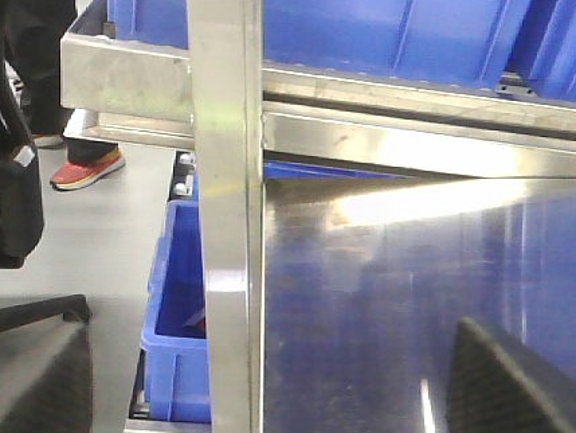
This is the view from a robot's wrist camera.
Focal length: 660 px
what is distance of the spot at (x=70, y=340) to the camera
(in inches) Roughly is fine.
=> 4 in or so.
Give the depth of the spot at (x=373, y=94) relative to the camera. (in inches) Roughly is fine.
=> The spot at (x=373, y=94) sits about 27 in away.
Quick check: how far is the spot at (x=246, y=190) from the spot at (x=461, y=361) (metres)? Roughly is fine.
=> Close to 0.55 m.
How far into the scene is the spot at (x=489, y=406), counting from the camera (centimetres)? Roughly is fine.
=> Around 10 cm.
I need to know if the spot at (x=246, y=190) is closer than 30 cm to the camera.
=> No.
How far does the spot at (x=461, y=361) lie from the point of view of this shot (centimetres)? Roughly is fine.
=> About 12 cm.
